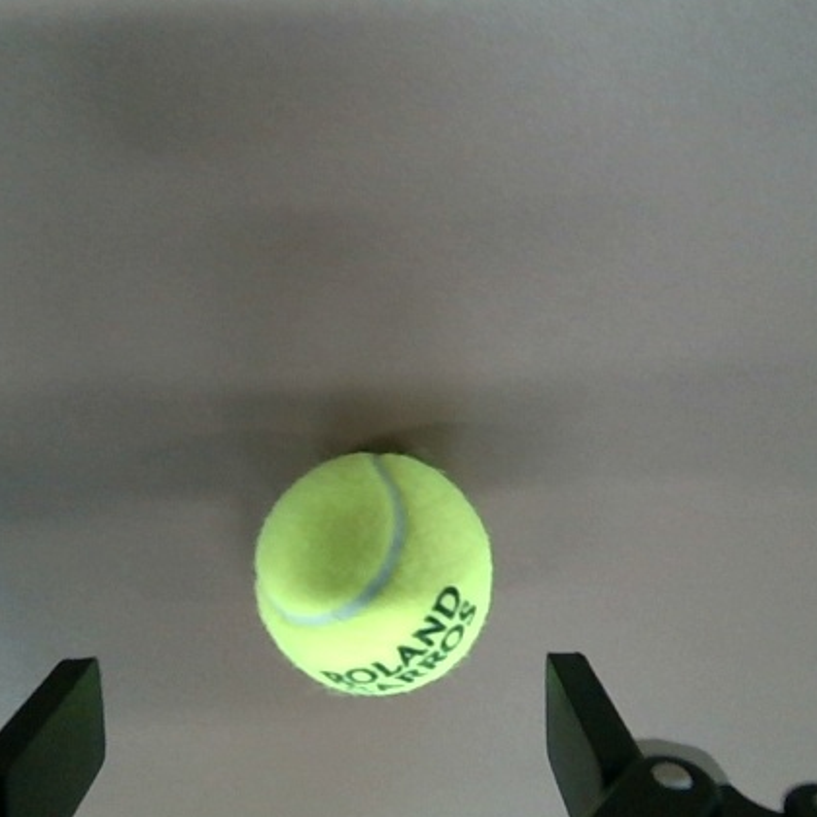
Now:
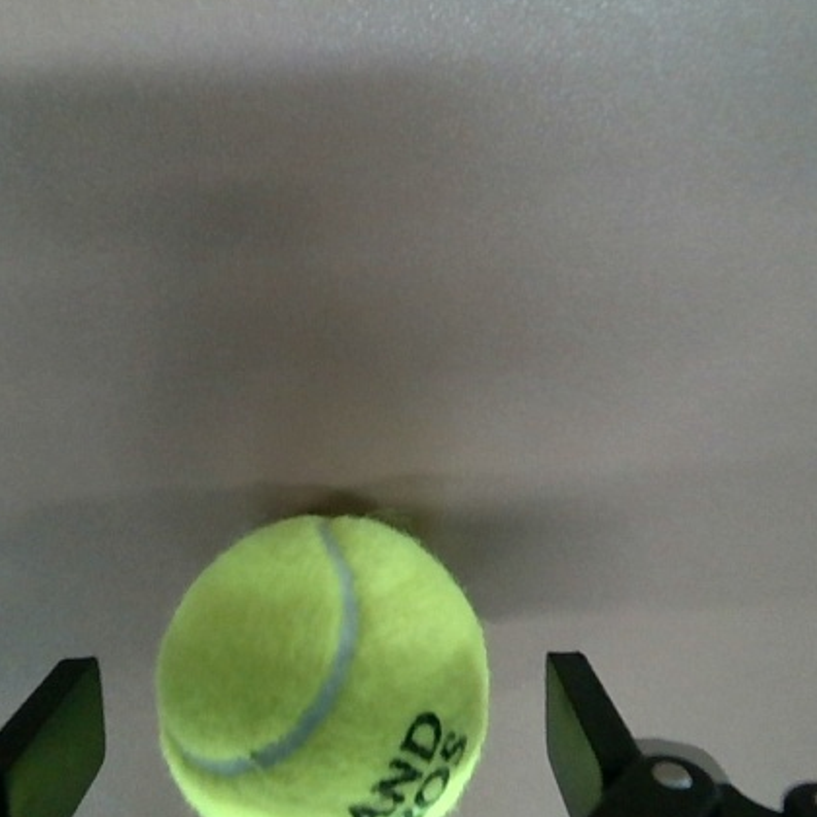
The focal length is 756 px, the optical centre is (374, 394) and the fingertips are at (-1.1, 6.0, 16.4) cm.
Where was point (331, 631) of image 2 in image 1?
[387, 530]
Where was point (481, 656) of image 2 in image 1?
[487, 552]
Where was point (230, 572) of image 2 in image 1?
[312, 491]
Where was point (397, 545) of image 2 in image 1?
[429, 474]
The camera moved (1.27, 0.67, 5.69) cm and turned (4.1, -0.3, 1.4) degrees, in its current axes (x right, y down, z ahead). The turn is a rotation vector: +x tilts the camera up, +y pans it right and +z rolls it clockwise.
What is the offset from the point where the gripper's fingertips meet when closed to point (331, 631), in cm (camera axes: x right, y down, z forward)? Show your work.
In image 1: (387, 530)
Lens distortion: small
Without the rotation = (387, 530) rotated by (-4.1, 0.3, -1.4) degrees = (395, 586)
Parallax in x = 395 − 331 = 64 px
Pixels from centre = 395 − 374 = 21 px
Depth = (focal length × move right − pixels from centre × move ahead) ÷ parallax = (756 × 1.27 − 21 × 5.69) ÷ 64 = (960.12 − 119.49) ÷ 64 = 840.63 ÷ 64 = 13.1 cm
Right of the camera = (x − centre x) × depth ÷ focal length = (331 − 374) × 13.1 ÷ 756 = -0.7 cm
Down from the camera = (y − centre y) × depth ÷ focal length = (631 − 394) × 13.1 ÷ 756 = 4.1 cm
Offset = (right, down, depth) − fingertips = (-0.7, 4.1, 13.1) − (-1.1, 6.0, 16.4) = (0.4, -1.9, -3.3) cm
Between the fingers? no
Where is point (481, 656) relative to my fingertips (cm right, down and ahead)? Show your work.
In image 1: (487, 552)
Lens distortion: small
Without the rotation = (487, 552) rotated by (-4.1, 0.3, -1.4) degrees = (498, 607)
Parallax in y = 607 − 656 = -49 px
Pixels from centre = 607 − 394 = 213 px
Depth = (focal length × move down − pixels from centre × move ahead) ÷ parallax = (756 × 0.67 − 213 × 5.69) ÷ (-49) = (506.52 − 1211.97) ÷ (-49) = -705.45 ÷ (-49) = 14.4 cm
Right of the camera = (x − centre x) × depth ÷ focal length = (481 − 374) × 14.4 ÷ 756 = 2.0 cm
Down from the camera = (y − centre y) × depth ÷ focal length = (656 − 394) × 14.4 ÷ 756 = 5.0 cm
Offset = (right, down, depth) − fingertips = (2.0, 5.0, 14.4) − (-1.1, 6.0, 16.4) = (3.1, -1.0, -2.0) cm
Between the fingers? maybe
